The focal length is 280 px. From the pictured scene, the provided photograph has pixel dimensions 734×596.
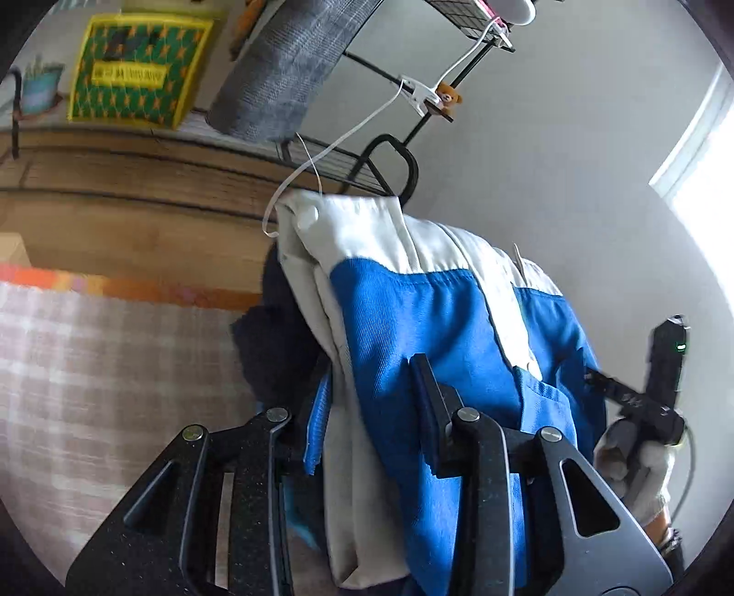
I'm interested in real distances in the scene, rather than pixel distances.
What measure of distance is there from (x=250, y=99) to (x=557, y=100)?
0.997 meters

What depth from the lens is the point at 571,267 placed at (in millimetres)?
679

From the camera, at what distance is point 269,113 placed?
15.63 inches

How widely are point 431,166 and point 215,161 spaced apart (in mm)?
874

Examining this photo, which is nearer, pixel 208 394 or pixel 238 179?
pixel 208 394

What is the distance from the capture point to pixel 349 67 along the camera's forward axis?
752 millimetres

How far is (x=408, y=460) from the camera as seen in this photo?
7.9cm

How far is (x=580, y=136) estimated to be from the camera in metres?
0.626

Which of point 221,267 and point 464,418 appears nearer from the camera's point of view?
point 464,418

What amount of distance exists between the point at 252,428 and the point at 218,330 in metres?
0.162

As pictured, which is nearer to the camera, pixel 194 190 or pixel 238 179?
pixel 194 190

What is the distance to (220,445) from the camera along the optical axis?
0.210 ft

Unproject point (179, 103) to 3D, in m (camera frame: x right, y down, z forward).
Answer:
(-0.392, -0.387, 0.390)

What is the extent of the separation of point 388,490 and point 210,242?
73.1cm

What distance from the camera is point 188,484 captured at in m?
0.043

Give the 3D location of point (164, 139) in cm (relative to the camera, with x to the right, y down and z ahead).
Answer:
(-44.8, -33.4, 43.6)

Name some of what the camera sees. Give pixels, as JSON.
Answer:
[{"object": "dark navy garment", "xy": [275, 349]}, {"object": "checked tablecloth", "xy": [92, 367]}]

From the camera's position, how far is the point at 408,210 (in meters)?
1.232
